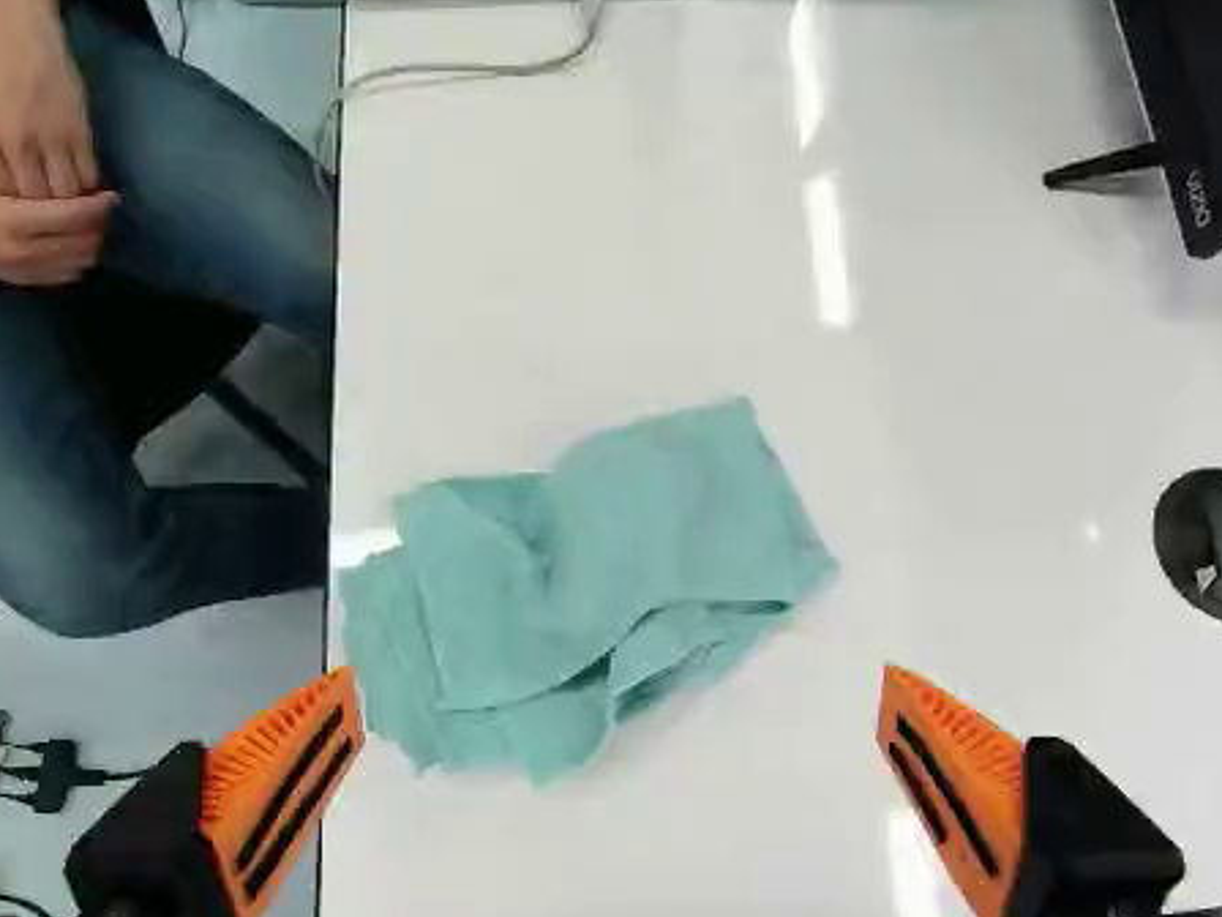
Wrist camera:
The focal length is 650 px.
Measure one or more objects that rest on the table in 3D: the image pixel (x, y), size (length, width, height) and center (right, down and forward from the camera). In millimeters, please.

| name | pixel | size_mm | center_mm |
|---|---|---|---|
| teal cloth | [516, 623] | [239, 148, 62] | [-9, 61, 310] |

